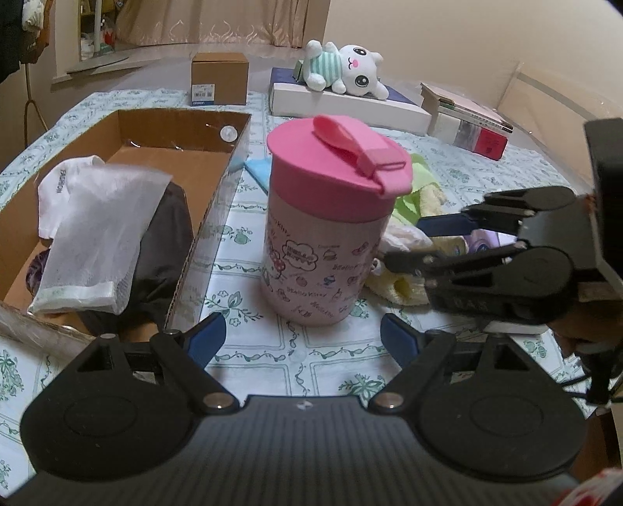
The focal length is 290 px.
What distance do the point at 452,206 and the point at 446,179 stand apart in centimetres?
8.7

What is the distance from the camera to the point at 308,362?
0.20m

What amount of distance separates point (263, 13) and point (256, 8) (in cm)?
7.0

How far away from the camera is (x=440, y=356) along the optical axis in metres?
0.07

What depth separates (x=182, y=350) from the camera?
80 millimetres

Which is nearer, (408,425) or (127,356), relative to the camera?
(408,425)

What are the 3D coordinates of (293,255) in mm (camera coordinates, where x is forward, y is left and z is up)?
(184, 7, -6)

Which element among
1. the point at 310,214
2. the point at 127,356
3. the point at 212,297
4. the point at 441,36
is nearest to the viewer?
the point at 127,356

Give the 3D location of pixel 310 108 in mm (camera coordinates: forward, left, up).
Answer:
(541, -13, 280)

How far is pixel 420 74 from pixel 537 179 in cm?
101.2

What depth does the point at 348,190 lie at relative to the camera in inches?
5.56

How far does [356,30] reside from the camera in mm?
1119

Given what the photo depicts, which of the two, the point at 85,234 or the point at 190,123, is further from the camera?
the point at 190,123

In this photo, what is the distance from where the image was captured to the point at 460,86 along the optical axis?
1356 mm

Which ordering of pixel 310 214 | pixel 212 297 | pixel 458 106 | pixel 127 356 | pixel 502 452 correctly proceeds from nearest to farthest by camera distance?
pixel 502 452 → pixel 127 356 → pixel 310 214 → pixel 212 297 → pixel 458 106

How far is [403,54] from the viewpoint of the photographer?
3.993 ft

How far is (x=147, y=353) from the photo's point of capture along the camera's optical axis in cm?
7.9

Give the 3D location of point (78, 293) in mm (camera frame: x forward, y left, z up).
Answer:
(135, 136, -28)

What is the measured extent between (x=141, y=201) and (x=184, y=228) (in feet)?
0.15

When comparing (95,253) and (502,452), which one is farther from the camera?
(95,253)

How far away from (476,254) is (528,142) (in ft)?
4.62

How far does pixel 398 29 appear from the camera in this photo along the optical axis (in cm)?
111.6

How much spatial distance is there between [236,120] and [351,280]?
0.29 meters
